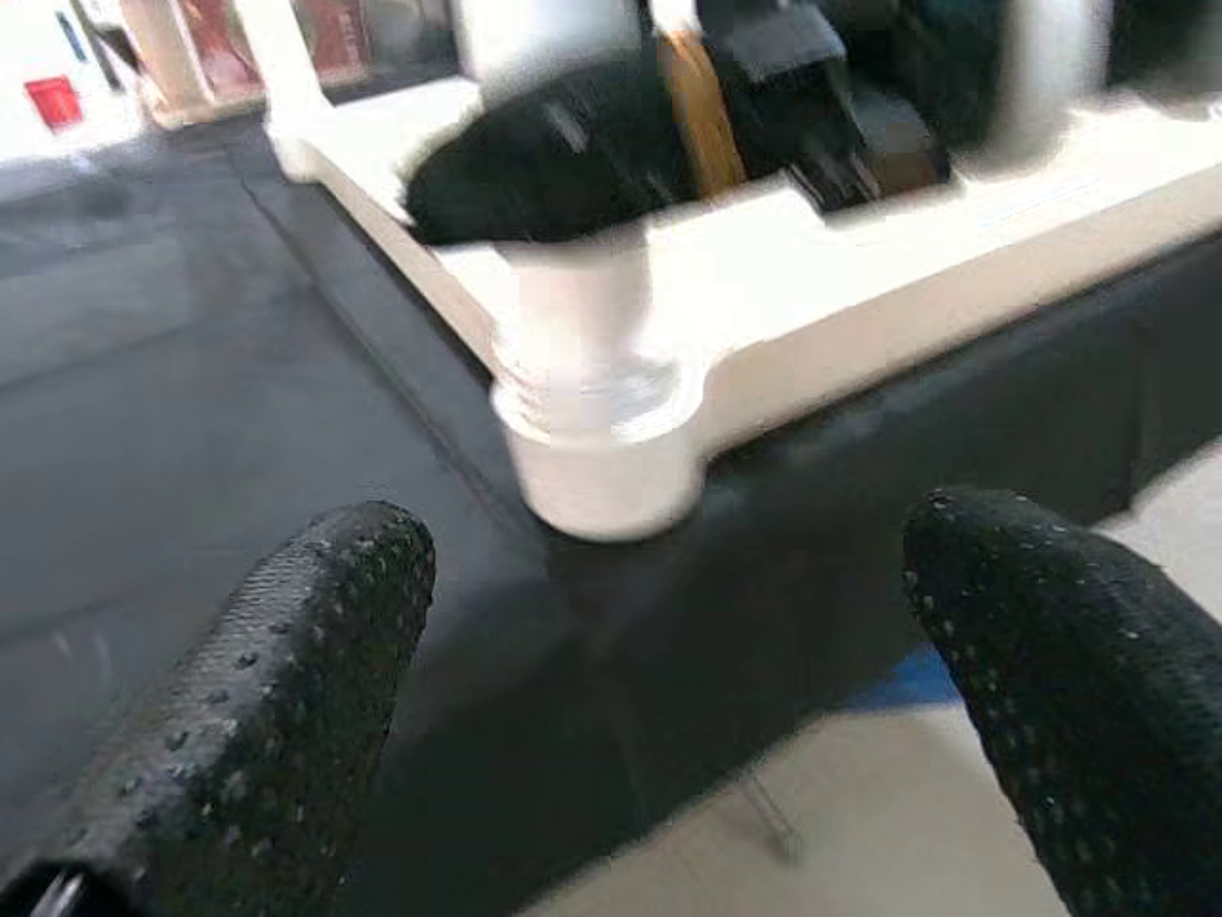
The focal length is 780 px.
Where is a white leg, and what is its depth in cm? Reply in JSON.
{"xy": [298, 104], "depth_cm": 46.0}
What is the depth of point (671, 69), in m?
0.121
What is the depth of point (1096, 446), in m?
0.267
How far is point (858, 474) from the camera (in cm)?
22.2
